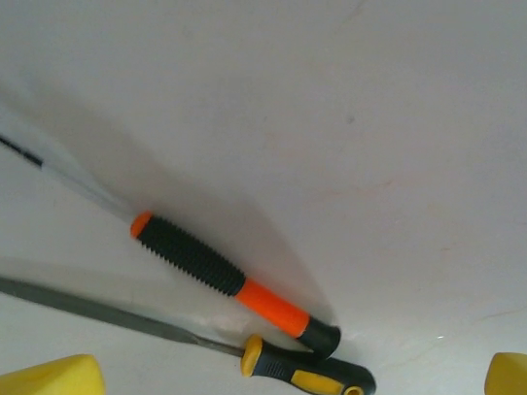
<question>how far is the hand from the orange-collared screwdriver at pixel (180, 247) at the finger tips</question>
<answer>Close to 7.0 cm.</answer>
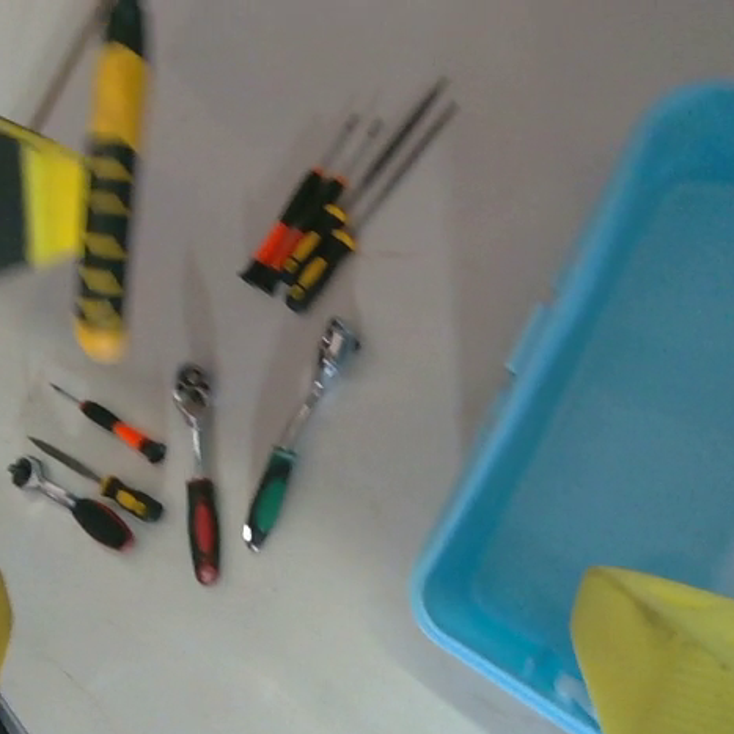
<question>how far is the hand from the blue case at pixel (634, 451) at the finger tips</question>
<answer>Close to 26.5 cm.</answer>
